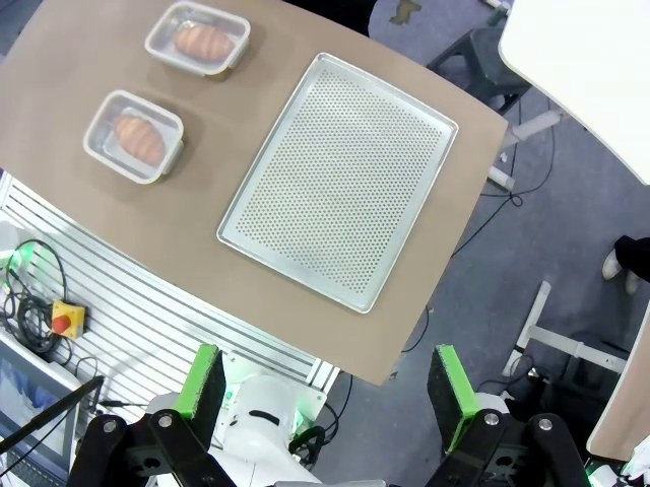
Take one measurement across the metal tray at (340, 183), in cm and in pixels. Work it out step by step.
Real size ≈ 30.9 cm
Edge pixels: (265, 142), (415, 221)
Apparent size = √((415 - 265)² + (221 - 142)²) = 170 px
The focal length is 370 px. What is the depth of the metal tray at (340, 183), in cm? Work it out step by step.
Distance from the camera = focal length × real size / apparent size = 370 × 30.9 / 170 = 67.3 cm
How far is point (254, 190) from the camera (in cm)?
64.0
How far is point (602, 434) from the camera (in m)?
0.840
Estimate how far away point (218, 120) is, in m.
0.634
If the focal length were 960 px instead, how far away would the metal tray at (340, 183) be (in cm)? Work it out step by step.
Distance from the camera = focal length × real size / apparent size = 960 × 30.9 / 170 = 174.5 cm
